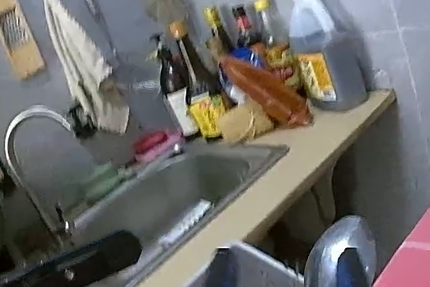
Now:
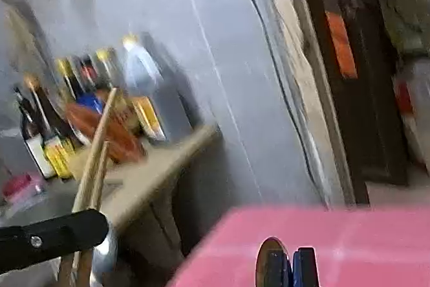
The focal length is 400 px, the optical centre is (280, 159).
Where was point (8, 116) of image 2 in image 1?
[143, 68]
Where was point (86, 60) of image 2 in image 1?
[239, 11]
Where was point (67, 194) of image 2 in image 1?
[211, 156]
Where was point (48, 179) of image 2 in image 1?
[188, 139]
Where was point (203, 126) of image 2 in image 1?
[378, 91]
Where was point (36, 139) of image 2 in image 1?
[179, 93]
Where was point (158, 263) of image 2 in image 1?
[301, 236]
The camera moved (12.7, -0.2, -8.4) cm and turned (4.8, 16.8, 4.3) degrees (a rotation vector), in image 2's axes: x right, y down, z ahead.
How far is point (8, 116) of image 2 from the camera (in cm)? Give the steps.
Match in image 1: (143, 68)
Lens distortion: too large to triangulate
Estimated depth ~ 90.6 cm
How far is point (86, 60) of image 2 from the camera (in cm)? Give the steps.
Match in image 1: (239, 11)
Lens distortion: too large to triangulate
Estimated depth ~ 89.4 cm
